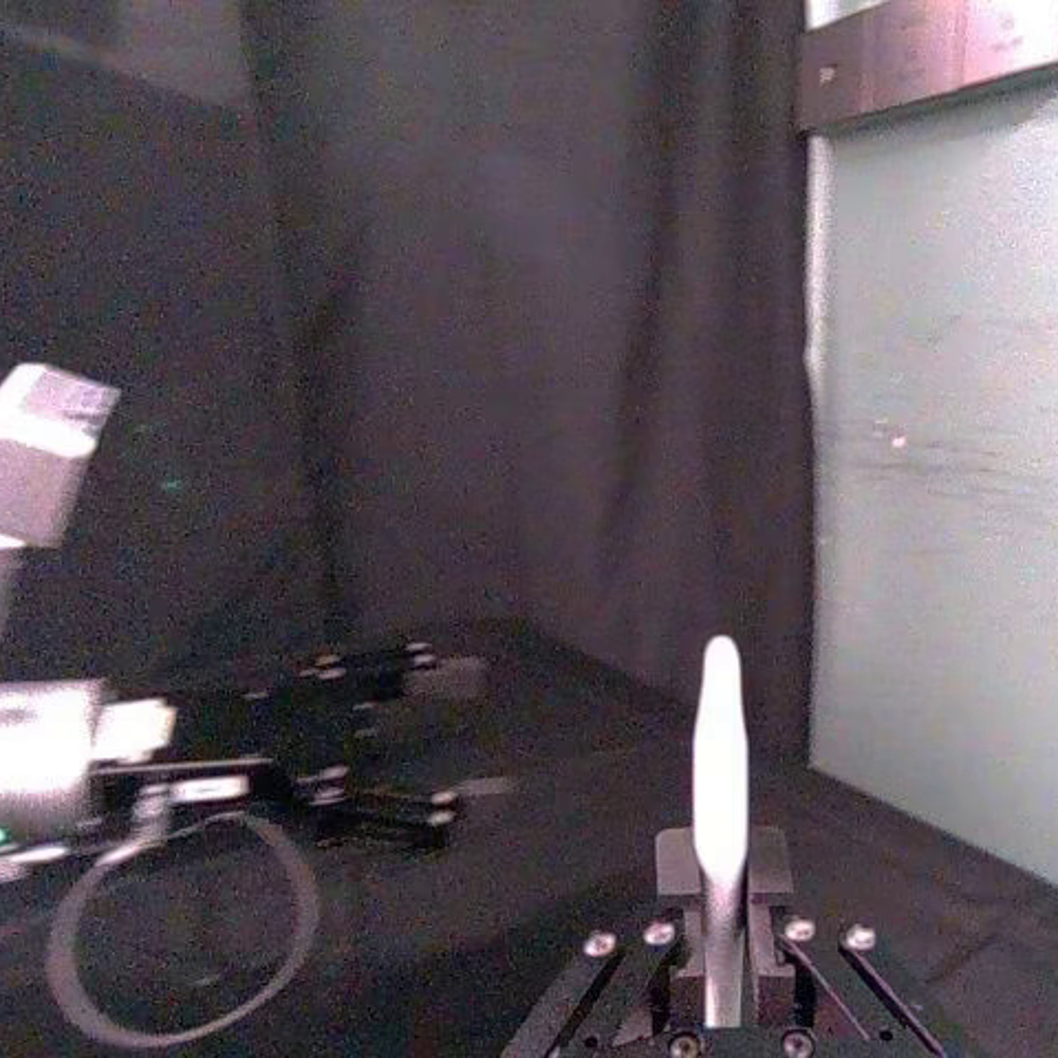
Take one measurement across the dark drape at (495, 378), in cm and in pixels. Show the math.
Real span ≈ 47.3 cm
Edge pixels: (303, 382), (803, 372)
Span in the image = √((803 - 303)² + (382 - 372)²) = 500 px
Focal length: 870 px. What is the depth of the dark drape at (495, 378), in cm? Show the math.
Depth = focal length · real span / span in the image = 870 · 47.3 / 500 = 82.3 cm
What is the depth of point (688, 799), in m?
0.533
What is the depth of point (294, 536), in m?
0.773
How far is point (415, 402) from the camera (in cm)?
80.5
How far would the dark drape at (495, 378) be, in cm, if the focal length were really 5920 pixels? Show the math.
Depth = focal length · real span / span in the image = 5920 · 47.3 / 500 = 560.0 cm
